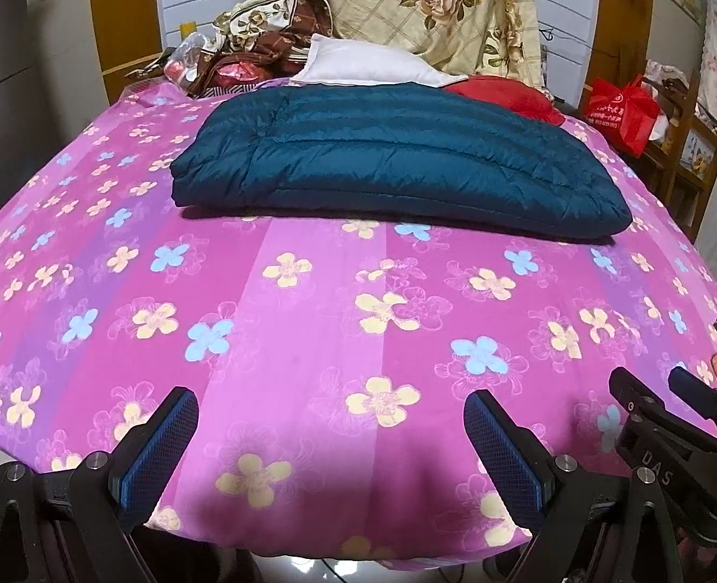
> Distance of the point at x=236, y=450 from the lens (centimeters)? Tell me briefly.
The estimated depth of the point at x=236, y=450 from the camera is 16 centimetres.
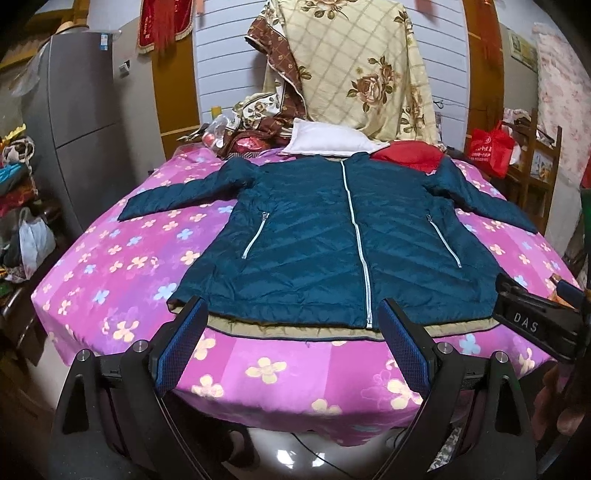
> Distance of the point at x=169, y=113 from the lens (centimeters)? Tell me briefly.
The estimated depth of the point at x=169, y=113 from the camera is 120 centimetres.
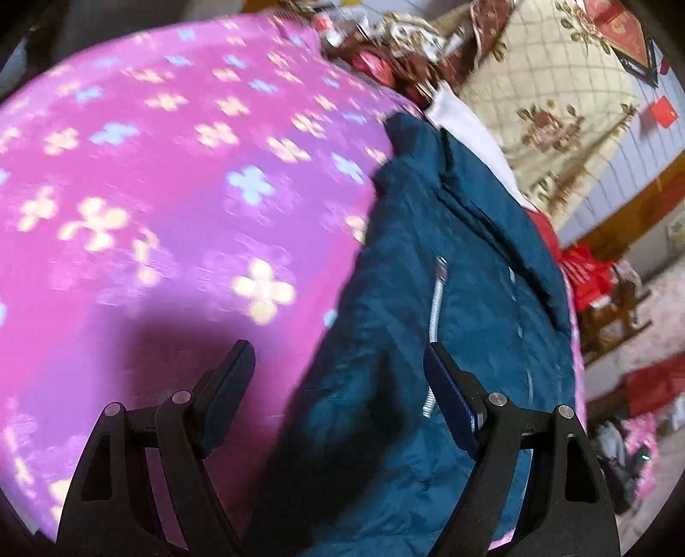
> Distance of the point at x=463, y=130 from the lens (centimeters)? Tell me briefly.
The estimated depth of the point at x=463, y=130 from the camera is 57 centimetres.
